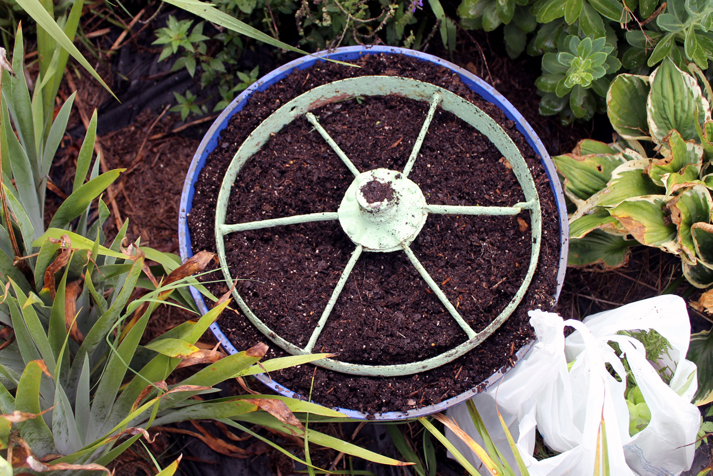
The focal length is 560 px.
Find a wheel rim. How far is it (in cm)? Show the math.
Pixel: (384, 210)
Endpoints: (229, 168), (538, 247)
Size in pixels = sqrt((538 - 229)**2 + (247 - 168)**2) = 319 px
Real size ~ 45.3 cm
Distance = focal length * real size / size in pixels = 560 * 45.3 / 319 = 79.5 cm
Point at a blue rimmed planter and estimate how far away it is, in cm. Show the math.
Pixel: (355, 55)
Endpoints: (189, 169), (566, 221)
Size in pixels = sqrt((566 - 189)**2 + (221 - 169)**2) = 381 px
Real size ~ 56.2 cm
Distance = focal length * real size / size in pixels = 560 * 56.2 / 381 = 82.6 cm
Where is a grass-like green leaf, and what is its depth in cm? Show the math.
Pixel: (320, 438)
Endpoints: (243, 415), (476, 472)
Size in pixels = sqrt((476 - 243)**2 + (472 - 415)**2) = 240 px
Real size ~ 33.5 cm
Distance = focal length * real size / size in pixels = 560 * 33.5 / 240 = 78.2 cm
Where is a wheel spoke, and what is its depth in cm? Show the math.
Pixel: (278, 222)
Endpoints: (220, 229), (338, 215)
Size in pixels = sqrt((338 - 220)**2 + (229 - 215)**2) = 119 px
Real size ~ 17.0 cm
Distance = focal length * real size / size in pixels = 560 * 17.0 / 119 = 80.0 cm
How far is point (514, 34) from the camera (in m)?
0.971
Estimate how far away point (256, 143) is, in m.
0.837
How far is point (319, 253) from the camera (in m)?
0.841
